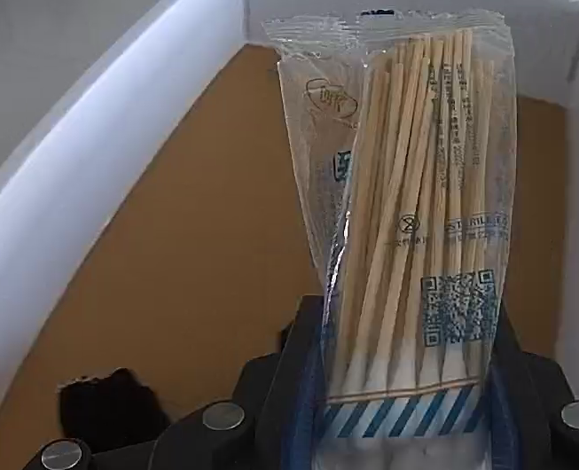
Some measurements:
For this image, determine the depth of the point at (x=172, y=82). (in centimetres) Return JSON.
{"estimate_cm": 38.1}
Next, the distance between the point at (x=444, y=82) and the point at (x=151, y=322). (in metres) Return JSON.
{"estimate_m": 0.238}
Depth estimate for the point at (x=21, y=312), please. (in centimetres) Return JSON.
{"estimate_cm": 29.2}
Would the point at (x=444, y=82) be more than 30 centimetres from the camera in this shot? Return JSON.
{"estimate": false}
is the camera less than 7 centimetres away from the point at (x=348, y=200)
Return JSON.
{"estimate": false}
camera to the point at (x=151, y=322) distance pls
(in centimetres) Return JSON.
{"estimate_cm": 31.6}
